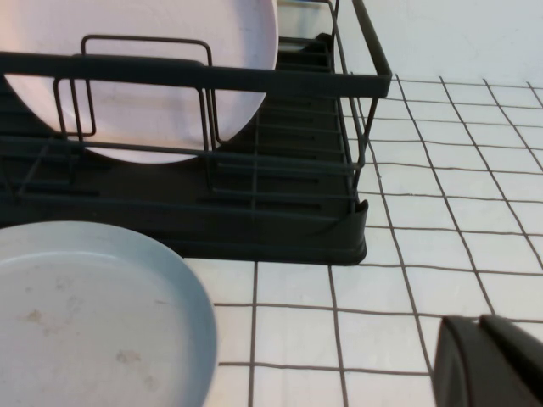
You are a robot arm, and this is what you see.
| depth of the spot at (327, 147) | 18.9 inches |
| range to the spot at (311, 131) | 19.4 inches |
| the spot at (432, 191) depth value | 17.9 inches |
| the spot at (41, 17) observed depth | 16.0 inches |
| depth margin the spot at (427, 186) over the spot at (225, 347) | 5.5 inches |
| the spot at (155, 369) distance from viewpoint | 11.9 inches |
